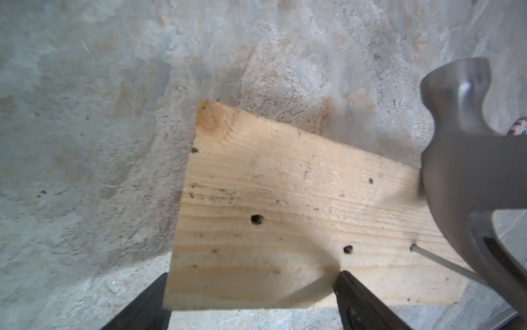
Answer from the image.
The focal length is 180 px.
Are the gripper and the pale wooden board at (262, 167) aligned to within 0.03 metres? No.
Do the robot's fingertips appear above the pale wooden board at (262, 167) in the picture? No.
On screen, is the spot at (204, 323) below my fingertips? Yes.
